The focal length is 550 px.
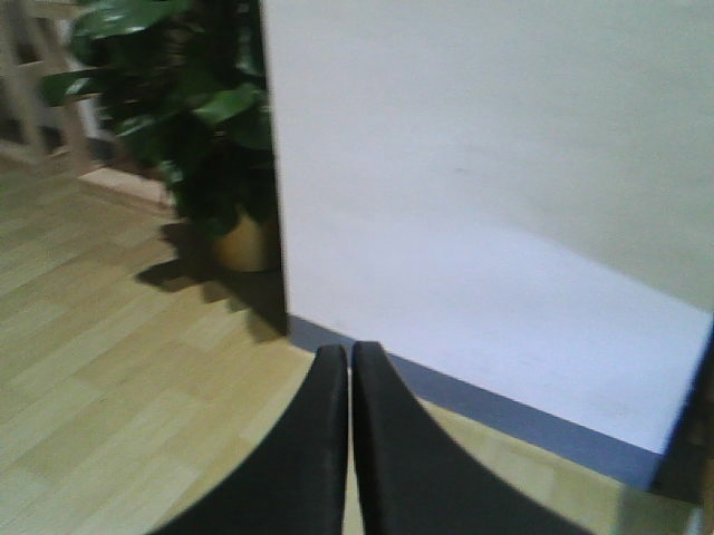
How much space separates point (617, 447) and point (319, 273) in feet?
2.451

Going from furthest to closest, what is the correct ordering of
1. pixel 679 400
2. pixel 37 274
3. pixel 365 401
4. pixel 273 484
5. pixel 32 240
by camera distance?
pixel 32 240, pixel 37 274, pixel 679 400, pixel 365 401, pixel 273 484

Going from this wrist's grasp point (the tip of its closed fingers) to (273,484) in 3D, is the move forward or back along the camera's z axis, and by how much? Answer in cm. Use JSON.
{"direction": "back", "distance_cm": 5.2}

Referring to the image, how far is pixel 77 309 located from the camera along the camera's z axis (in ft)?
5.612

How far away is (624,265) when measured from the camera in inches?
38.26

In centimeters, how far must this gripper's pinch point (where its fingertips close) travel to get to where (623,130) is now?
90.4

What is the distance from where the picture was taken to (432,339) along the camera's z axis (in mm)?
1262

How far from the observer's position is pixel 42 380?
4.739ft

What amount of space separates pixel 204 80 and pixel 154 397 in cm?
79.1

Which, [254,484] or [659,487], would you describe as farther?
[659,487]

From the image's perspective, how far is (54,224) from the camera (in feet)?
7.174

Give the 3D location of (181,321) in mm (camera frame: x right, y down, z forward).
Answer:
(-483, 229, 1647)

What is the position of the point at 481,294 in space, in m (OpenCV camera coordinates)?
(0.283, 0.104, 1.143)

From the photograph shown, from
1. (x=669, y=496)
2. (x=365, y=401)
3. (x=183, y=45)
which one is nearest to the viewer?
(x=365, y=401)

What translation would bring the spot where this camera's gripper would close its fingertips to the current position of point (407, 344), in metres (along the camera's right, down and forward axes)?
(0.150, 0.207, 1.187)

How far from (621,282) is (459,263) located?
0.976 ft

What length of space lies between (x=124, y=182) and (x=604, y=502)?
2089 mm

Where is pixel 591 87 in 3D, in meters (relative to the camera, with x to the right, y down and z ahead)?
(0.389, -0.247, 0.876)

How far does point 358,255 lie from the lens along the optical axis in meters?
1.277

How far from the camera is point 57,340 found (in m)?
1.582

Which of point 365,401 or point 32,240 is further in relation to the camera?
point 32,240

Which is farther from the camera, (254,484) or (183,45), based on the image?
(183,45)

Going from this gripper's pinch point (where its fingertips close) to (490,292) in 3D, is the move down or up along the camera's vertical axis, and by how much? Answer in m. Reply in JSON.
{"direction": "down", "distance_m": 0.068}

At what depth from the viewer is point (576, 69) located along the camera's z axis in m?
0.875

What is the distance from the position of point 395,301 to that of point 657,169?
0.599m

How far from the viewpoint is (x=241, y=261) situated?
5.943 feet

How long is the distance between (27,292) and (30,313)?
0.424 ft
